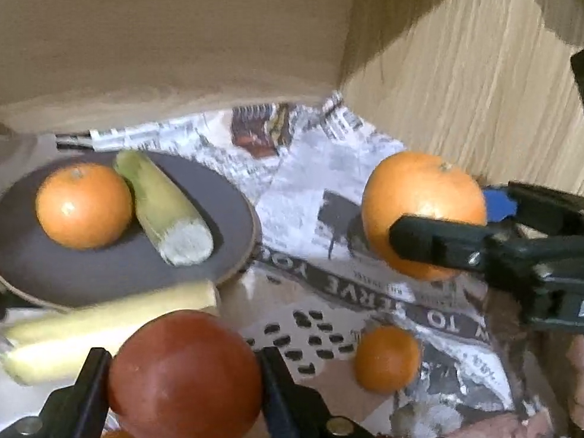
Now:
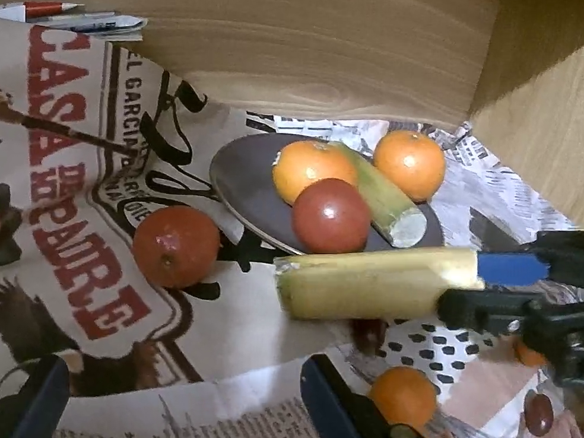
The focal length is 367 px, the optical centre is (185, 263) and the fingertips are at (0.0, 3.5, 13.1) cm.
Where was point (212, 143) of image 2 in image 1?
[7, 182]
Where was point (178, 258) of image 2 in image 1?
out of view
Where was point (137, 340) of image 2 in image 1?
out of view
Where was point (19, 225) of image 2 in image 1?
out of view
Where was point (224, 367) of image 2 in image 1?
out of view
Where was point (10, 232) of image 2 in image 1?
out of view
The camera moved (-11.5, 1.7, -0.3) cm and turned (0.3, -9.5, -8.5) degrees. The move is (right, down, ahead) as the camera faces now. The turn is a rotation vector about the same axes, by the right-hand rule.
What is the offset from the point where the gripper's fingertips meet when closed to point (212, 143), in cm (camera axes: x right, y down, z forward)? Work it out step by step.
Same point in image 1: (7, 182)
Lens distortion: too large to triangulate
Depth by eye ≈ 32.9 cm
Right of the camera ≈ 2.5 cm
Down from the camera ≈ -11.2 cm
From the fingertips = (right, down, depth) - fingertips = (2.5, -11.2, 32.9) - (0.0, 3.5, 13.1) = (2.5, -14.7, 19.8) cm
Between the fingers? no
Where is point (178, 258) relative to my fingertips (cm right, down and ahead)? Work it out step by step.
Same point in image 1: out of view, so can't triangulate
Depth by eye ≈ 18.6 cm
Right of the camera = (x - centre x) · depth / focal length = (178 - 185) · 18.6 / 367 = -0.4 cm
Down from the camera = (y - centre y) · depth / focal length = (258 - 263) · 18.6 / 367 = -0.3 cm
From the fingertips = (right, down, depth) - fingertips = (-0.4, -0.3, 18.6) - (0.0, 3.5, 13.1) = (-0.4, -3.8, 5.5) cm
Between the fingers? no
